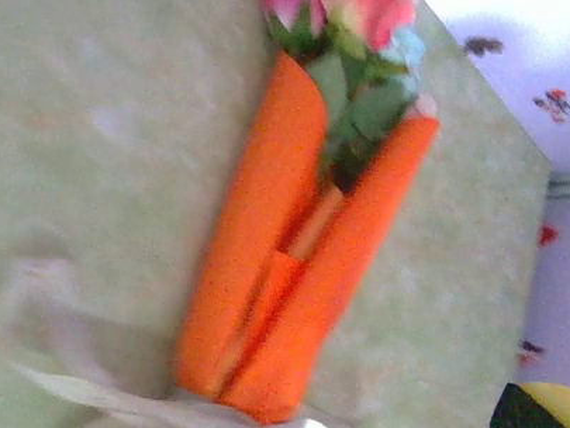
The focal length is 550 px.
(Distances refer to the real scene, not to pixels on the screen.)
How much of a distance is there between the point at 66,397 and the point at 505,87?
608 mm

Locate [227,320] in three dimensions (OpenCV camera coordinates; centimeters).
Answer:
(-3.6, 6.5, 34.0)

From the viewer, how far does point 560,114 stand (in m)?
0.712

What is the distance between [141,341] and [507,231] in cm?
53.0

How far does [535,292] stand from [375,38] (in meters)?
0.555

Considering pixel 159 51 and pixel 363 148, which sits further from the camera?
pixel 363 148

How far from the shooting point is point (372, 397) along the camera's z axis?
0.519m

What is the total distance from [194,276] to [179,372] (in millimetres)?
65

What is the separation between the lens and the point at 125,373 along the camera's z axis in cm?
33.6

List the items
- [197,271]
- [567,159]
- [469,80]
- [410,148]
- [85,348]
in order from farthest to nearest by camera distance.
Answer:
[567,159], [469,80], [410,148], [197,271], [85,348]

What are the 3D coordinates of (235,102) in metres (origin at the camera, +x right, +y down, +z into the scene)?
(-0.037, -0.082, 0.402)

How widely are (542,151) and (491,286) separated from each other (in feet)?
0.760

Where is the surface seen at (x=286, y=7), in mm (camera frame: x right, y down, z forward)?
(0, -148, 397)

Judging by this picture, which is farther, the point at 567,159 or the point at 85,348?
the point at 567,159

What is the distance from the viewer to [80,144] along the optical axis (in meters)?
0.314

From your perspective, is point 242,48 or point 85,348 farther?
point 242,48

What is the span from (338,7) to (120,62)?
0.159 metres

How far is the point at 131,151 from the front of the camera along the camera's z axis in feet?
1.113

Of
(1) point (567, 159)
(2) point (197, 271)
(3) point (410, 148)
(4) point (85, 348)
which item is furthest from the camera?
(1) point (567, 159)

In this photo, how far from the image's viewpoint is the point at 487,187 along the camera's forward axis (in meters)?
0.687

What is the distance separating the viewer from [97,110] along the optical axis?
0.322 metres

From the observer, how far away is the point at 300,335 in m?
0.372

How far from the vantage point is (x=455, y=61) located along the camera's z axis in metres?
0.634
